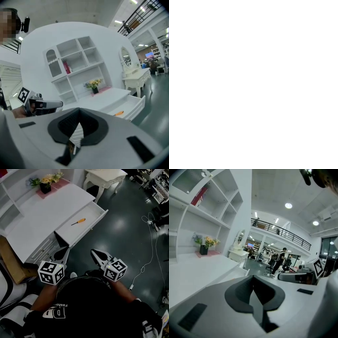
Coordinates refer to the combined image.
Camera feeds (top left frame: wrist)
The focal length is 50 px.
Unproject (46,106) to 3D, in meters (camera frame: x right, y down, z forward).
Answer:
(-0.141, 0.085, 0.150)

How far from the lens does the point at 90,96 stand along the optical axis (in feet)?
3.056

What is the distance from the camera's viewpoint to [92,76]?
106.9 centimetres

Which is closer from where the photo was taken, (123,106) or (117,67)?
(123,106)

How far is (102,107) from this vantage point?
48.5cm

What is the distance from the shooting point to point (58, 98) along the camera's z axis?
101.5cm

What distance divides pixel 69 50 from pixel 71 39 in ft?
0.898

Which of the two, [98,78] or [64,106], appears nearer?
[64,106]

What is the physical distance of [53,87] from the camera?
0.990m

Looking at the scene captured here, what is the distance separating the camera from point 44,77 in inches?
37.39

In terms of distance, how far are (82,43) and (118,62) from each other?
1.019 m

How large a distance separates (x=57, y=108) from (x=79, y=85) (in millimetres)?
748

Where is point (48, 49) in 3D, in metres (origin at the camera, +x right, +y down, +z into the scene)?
(-0.670, -0.655, 0.686)

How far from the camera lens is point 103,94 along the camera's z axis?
79.2cm

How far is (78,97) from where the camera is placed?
40.74 inches

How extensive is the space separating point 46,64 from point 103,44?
1.415m

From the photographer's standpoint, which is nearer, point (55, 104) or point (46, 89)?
point (55, 104)
